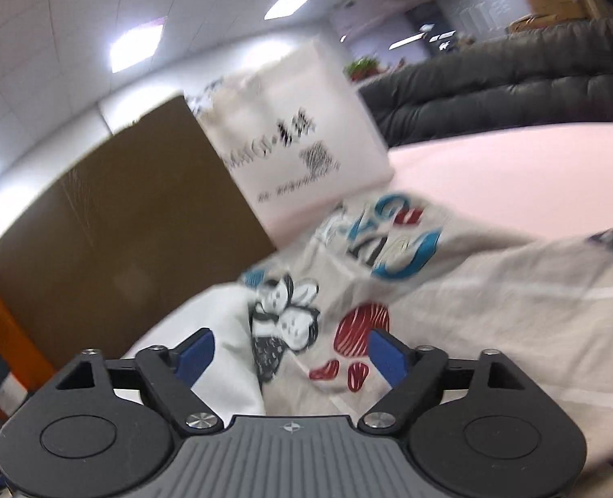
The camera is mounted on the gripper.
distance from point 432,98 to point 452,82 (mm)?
164 millimetres
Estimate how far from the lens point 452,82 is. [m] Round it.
1.14 metres
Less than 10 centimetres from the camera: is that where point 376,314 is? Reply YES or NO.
NO
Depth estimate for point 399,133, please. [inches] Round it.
59 inches
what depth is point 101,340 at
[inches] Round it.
14 inches
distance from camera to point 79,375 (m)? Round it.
0.06 metres
